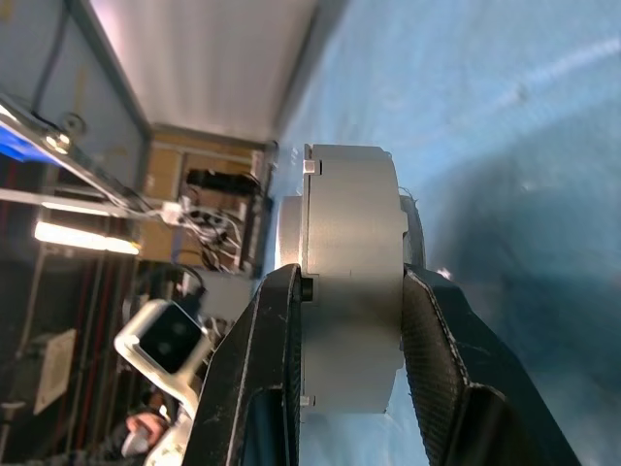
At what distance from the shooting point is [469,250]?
0.164 m

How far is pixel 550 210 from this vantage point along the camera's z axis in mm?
125

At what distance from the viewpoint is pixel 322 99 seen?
0.571 metres

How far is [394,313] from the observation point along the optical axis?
0.092 metres

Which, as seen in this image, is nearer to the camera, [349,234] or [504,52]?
[349,234]

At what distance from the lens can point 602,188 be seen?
0.109 m

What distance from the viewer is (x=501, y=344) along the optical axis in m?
0.066

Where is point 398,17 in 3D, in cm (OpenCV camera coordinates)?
(7.5, -17.1, 30.2)

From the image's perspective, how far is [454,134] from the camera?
0.626ft

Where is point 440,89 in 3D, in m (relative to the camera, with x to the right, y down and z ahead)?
(0.076, -0.080, 0.214)

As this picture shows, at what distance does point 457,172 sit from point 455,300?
12.4 cm

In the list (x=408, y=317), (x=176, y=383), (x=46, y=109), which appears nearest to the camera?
(x=408, y=317)

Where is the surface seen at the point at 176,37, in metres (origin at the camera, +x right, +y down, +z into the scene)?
(-0.279, -0.426, 0.829)

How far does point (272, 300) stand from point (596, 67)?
0.405 feet

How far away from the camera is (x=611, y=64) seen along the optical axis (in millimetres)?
113

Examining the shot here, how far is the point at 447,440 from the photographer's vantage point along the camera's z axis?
6.5 centimetres

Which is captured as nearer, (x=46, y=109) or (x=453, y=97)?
(x=453, y=97)

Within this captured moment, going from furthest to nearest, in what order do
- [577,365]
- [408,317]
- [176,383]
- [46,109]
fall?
[46,109] > [176,383] > [577,365] > [408,317]

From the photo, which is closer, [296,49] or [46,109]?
[46,109]

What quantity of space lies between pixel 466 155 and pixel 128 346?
23.7 centimetres

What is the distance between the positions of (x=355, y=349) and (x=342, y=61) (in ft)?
1.494

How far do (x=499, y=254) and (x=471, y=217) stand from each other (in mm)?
26

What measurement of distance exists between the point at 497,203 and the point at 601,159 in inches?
1.68
